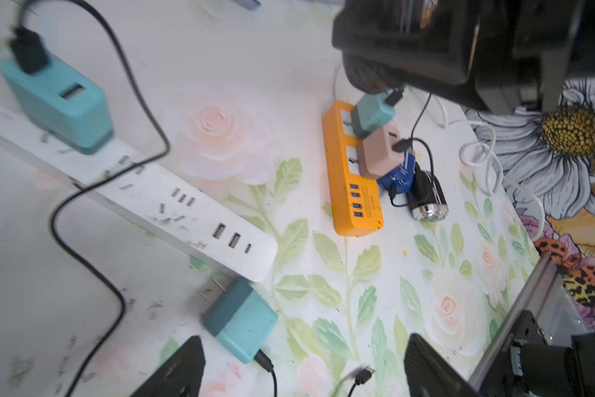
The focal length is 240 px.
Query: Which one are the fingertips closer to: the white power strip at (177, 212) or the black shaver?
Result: white power strip
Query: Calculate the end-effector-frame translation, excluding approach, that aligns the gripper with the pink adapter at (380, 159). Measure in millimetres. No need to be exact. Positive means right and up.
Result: +81, +15
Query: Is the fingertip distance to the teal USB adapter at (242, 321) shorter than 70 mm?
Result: no
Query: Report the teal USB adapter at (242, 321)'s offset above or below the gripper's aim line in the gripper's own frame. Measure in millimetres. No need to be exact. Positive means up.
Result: -66
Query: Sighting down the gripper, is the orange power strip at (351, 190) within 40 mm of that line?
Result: no
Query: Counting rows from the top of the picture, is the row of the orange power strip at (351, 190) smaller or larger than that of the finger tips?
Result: smaller
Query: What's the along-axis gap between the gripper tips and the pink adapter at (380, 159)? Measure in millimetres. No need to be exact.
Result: 201
